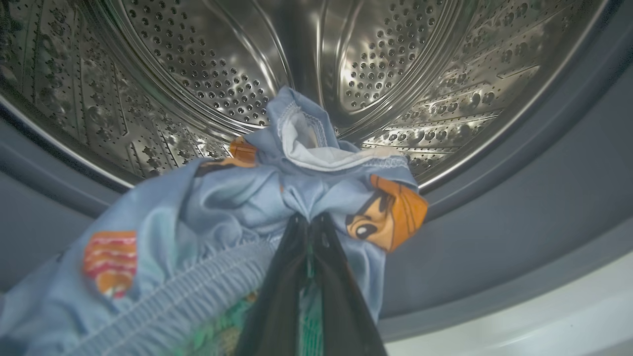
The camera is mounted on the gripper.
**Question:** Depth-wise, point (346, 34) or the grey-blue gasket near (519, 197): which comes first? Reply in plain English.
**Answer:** Pretty sure it's the grey-blue gasket near (519, 197).

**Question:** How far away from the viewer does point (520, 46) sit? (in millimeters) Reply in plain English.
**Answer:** 267 mm or so.

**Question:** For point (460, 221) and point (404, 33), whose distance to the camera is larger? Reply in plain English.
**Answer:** That's point (404, 33).

